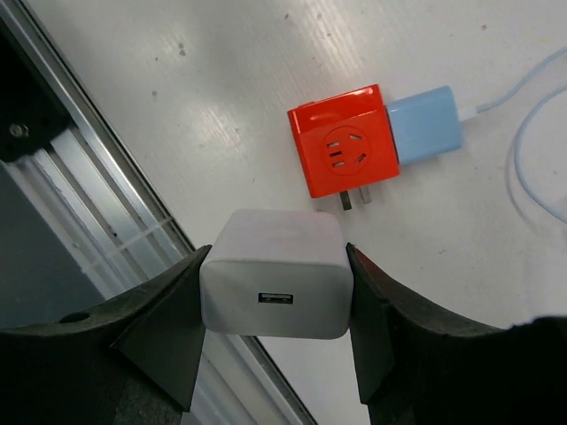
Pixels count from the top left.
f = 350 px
Of pixel (x=136, y=146) and pixel (x=347, y=253), the one in front from the camera's view is pixel (x=347, y=253).
Pixel (x=257, y=366) sits 0.326 m from the camera.
Measured from the camera, pixel (x=545, y=251) is 0.282 m away.
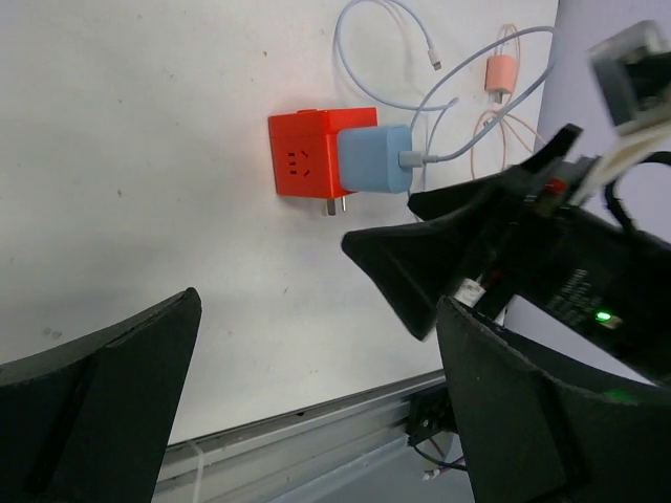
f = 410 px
Of pixel (x=123, y=337) and pixel (x=272, y=72), the one in front from the camera's view is pixel (x=123, y=337).
Pixel (x=64, y=233) sits 0.215 m from the camera.
Measured from the camera, pixel (x=427, y=261) is 0.214 m away.
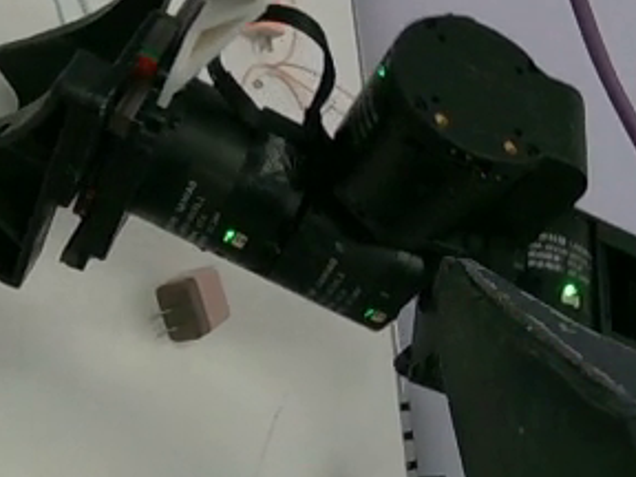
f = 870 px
Of pixel (x=568, y=338) and pixel (x=314, y=14), the one in front from the camera's view is pixel (x=568, y=338).
Pixel (x=69, y=43) sits 0.332 m from the camera.
Measured from the camera, pixel (x=206, y=16) is 0.263 m away.
